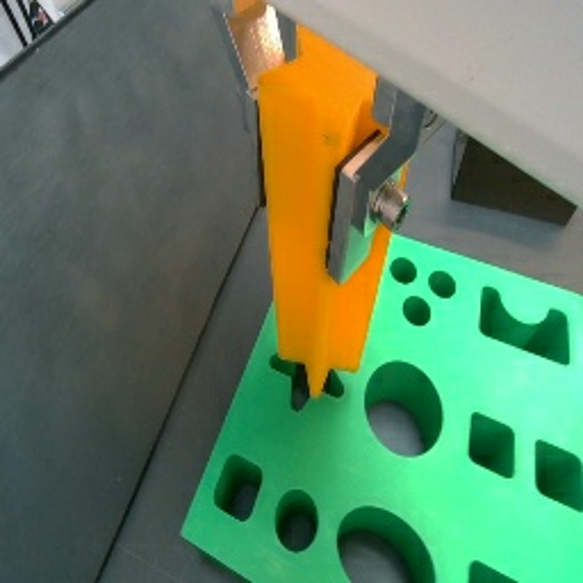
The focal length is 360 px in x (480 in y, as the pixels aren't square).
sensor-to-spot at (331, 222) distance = 0.144 metres.
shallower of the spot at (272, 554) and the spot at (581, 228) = The spot at (272, 554).
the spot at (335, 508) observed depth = 0.217 metres.
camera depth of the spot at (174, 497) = 0.273 metres.
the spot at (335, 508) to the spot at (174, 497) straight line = 0.131 metres.
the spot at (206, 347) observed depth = 0.333 metres.
